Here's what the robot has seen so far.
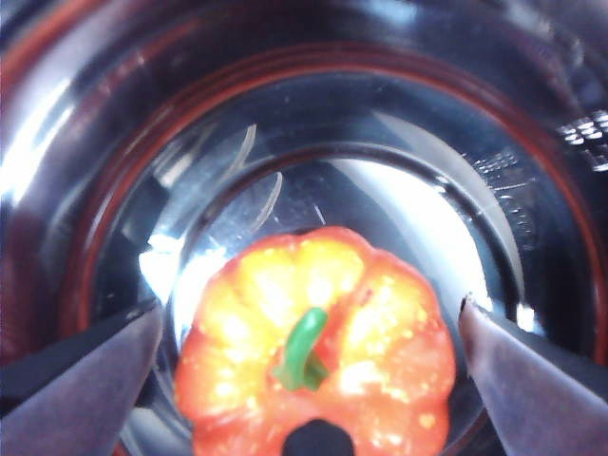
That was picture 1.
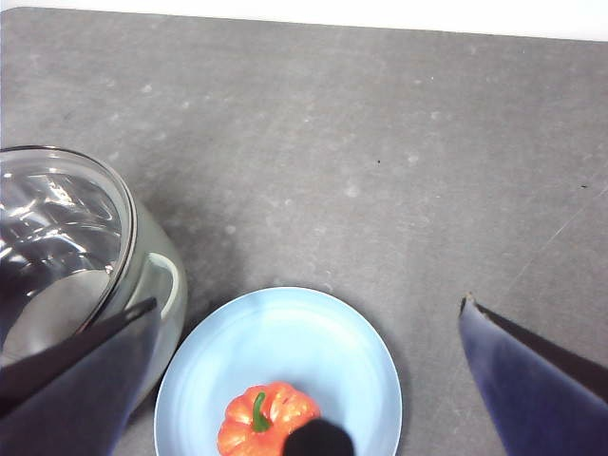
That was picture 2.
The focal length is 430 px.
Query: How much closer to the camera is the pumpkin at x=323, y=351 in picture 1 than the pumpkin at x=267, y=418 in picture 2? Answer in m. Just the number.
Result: 0.207
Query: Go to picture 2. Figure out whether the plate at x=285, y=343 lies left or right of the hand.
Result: left
